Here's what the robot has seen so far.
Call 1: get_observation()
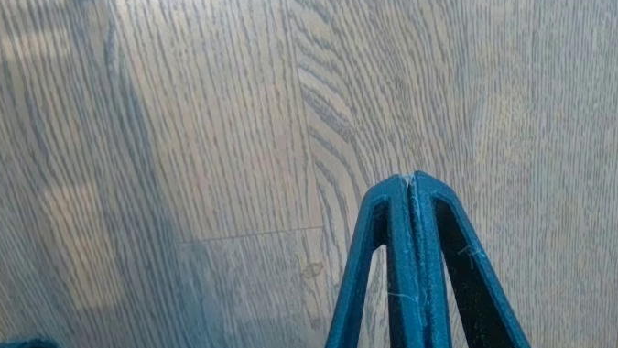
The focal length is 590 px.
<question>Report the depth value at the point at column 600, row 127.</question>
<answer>approx. 439mm</answer>
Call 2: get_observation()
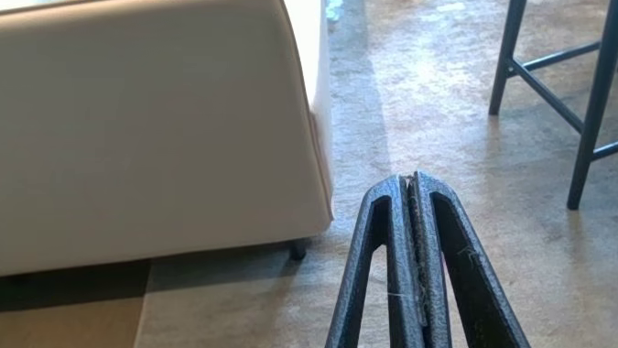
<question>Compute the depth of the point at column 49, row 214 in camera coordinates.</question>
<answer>approx. 1096mm</answer>
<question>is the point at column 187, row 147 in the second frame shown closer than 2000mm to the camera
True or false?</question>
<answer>true</answer>
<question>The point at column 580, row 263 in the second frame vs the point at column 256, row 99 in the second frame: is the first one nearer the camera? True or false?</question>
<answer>false</answer>
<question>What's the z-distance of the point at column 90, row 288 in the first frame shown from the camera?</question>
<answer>approx. 533mm</answer>
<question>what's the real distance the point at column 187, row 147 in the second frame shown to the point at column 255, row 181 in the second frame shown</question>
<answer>approx. 131mm</answer>
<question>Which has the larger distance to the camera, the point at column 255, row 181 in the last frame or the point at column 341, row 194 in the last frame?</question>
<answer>the point at column 341, row 194 in the last frame</answer>
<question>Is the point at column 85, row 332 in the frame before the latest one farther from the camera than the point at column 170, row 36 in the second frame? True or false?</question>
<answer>false</answer>
